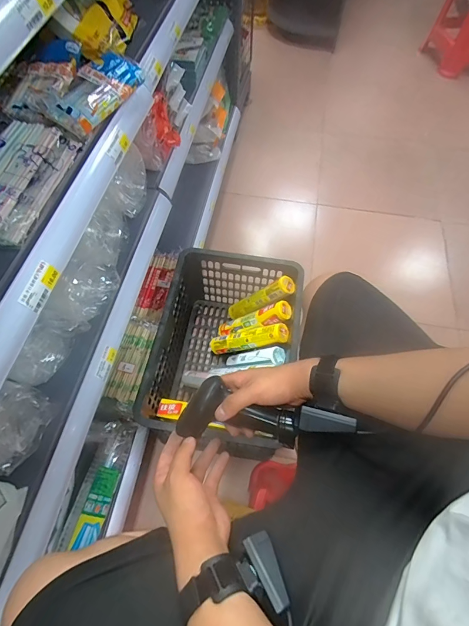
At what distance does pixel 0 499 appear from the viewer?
1.527 ft

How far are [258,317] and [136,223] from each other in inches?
16.17

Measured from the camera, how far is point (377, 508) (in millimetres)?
386

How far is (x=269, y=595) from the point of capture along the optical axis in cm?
33.2

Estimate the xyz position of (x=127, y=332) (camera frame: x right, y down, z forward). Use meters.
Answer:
(-0.275, 0.049, 0.910)

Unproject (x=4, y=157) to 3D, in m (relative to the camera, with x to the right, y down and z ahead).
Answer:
(-0.280, -0.189, 0.430)

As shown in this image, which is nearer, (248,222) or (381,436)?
(381,436)

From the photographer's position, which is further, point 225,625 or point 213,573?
point 213,573

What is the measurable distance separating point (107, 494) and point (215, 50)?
1318 mm

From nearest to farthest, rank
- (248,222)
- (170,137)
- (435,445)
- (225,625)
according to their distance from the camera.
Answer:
(225,625) → (435,445) → (170,137) → (248,222)

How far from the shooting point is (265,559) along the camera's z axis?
14.07 inches

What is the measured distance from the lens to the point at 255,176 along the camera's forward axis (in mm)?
1697

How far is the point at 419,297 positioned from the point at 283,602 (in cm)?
118.4

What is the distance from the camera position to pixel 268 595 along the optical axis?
0.332 m

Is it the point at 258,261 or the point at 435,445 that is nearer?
the point at 435,445

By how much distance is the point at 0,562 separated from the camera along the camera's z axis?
1.515 feet

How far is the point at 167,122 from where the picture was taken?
0.815 m

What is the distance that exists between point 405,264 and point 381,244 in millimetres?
116

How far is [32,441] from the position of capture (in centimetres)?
52.9

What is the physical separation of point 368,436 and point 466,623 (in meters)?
0.184

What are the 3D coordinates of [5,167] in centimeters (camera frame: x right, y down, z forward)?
(-27.5, -17.5, 42.3)

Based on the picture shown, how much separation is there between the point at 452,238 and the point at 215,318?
994mm

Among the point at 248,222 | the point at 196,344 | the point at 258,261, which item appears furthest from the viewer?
the point at 248,222
